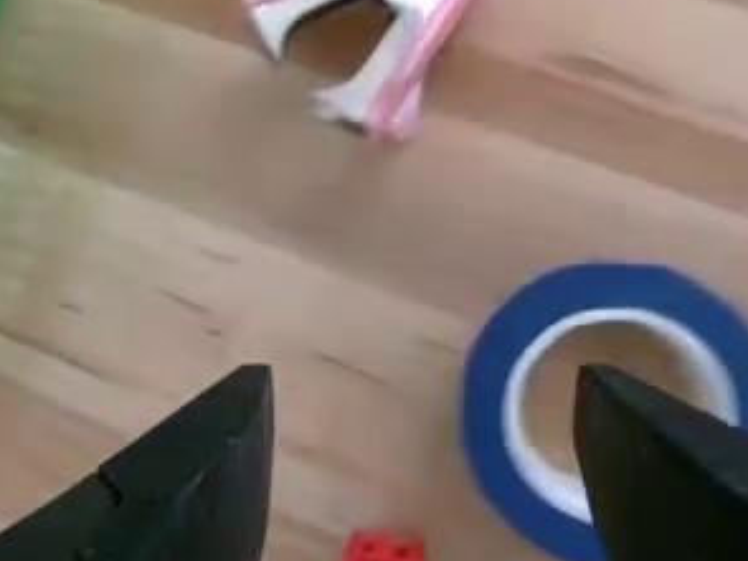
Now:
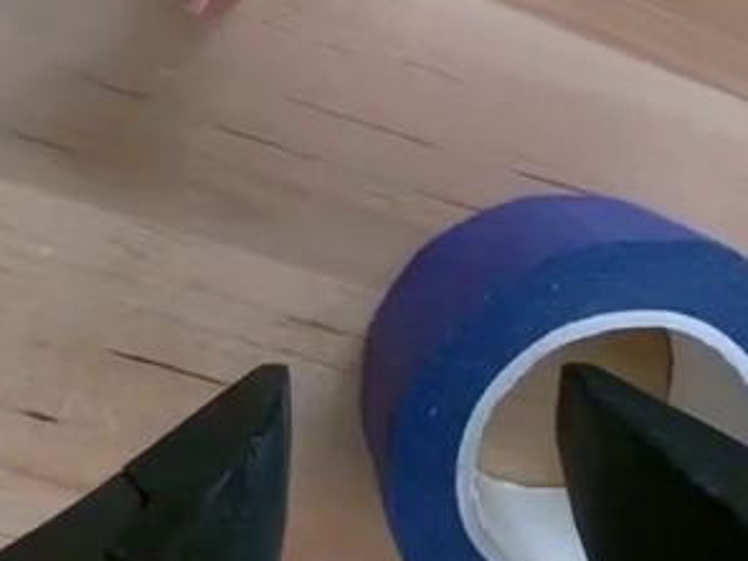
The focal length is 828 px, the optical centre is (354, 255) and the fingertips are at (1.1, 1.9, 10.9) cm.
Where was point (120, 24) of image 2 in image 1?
[341, 162]
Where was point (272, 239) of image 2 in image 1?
[416, 288]
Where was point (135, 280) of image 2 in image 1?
[334, 309]
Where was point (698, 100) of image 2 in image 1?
[693, 208]
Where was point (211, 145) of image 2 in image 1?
[385, 231]
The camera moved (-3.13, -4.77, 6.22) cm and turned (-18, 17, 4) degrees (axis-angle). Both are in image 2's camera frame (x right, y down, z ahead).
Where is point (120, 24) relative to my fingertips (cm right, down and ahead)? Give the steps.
Match in image 1: (341, 162)
Lens distortion: small
Without the rotation = (341, 162) rotated by (18, -17, -4) degrees = (53, -125)
Disparity in y = -125 − 24 = -149 px
Pixels from centre = -125 − 255 = -380 px
Depth = (focal length × move down − pixels from centre × move ahead) / disparity = (828 × (-4.77) − (-380) × 6.22) / (-149) = (-3949.56 − (-2363.6)) / (-149) = -1585.96 / (-149) = 10.6 cm
Right of the camera = (x − centre x) × depth / focal length = (120 − 354) × 10.6 / 828 = -3.0 cm
Down from the camera = (y − centre y) × depth / focal length = (24 − 255) × 10.6 / 828 = -3.0 cm
From the fingertips = (right, down, depth) − fingertips = (-3.0, -3.0, 10.6) − (1.1, 1.9, 10.9) = (-4.1, -4.9, -0.3) cm
Is that point where the fingertips would close? no
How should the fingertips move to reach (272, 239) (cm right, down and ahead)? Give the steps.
Match in image 1: (416, 288)
Lens distortion: small
Without the rotation = (416, 288) rotated by (18, -17, -4) degrees = (155, 22)
Disparity in y = 22 − 239 = -217 px
Pixels from centre = 22 − 255 = -233 px
Depth = (focal length × move down − pixels from centre × move ahead) / disparity = (828 × (-4.77) − (-233) × 6.22) / (-217) = (-3949.56 − (-1449.26)) / (-217) = -2500.3 / (-217) = 11.5 cm
Right of the camera = (x − centre x) × depth / focal length = (272 − 354) × 11.5 / 828 = -1.1 cm
Down from the camera = (y − centre y) × depth / focal length = (239 − 255) × 11.5 / 828 = -0.2 cm
From the fingertips = (right, down, depth) − fingertips = (-1.1, -0.2, 11.5) − (1.1, 1.9, 10.9) = (-2.2, -2.1, 0.6) cm
Is that point where the fingertips would close? maybe
